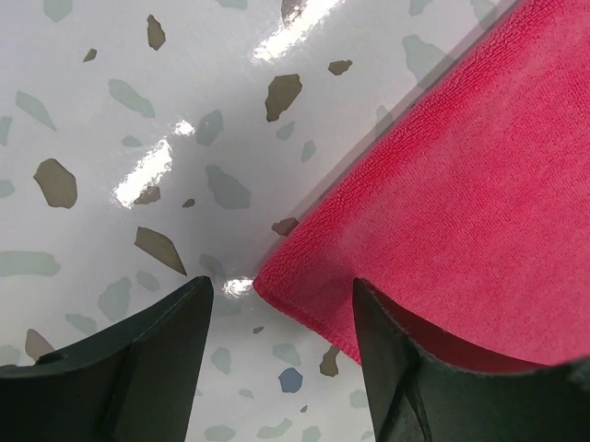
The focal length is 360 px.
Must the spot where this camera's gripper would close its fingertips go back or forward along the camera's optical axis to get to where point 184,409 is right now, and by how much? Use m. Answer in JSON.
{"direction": "back", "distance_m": 0.035}

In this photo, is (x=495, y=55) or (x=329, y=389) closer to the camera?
(x=495, y=55)

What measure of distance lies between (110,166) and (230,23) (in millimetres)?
68

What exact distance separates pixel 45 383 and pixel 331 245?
113mm

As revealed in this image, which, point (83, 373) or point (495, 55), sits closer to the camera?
point (83, 373)

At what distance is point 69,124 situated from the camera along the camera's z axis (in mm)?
128

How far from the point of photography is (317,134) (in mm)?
140

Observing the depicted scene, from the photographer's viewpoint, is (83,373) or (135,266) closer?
(83,373)

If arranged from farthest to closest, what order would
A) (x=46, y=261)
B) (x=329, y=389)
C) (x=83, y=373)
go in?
(x=329, y=389), (x=46, y=261), (x=83, y=373)

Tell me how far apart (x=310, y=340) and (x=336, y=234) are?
0.057 meters

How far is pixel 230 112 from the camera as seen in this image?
0.438 feet

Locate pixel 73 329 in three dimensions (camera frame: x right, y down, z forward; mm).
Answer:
(-100, 46, 156)

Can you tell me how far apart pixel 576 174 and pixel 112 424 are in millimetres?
187

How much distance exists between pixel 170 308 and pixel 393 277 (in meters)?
0.096

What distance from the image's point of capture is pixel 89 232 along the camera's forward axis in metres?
0.142

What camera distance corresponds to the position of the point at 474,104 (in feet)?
0.453

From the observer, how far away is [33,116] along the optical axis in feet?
0.413

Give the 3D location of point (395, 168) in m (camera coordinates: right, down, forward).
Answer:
(0.037, -0.022, 0.143)

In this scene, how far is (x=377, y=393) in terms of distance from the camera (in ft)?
0.349

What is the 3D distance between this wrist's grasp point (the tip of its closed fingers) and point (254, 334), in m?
0.036

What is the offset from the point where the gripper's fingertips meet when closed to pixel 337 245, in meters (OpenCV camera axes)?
(0.024, -0.015, 0.004)

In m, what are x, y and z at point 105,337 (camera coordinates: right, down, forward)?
(-0.047, 0.027, 0.085)

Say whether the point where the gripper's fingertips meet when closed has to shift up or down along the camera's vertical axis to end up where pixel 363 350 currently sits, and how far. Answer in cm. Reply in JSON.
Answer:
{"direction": "down", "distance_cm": 2.0}

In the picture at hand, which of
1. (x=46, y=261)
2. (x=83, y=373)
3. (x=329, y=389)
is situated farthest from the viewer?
(x=329, y=389)

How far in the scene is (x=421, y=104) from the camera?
13.6 cm

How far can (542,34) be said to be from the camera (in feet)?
0.434

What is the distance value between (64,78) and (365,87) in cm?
10.7
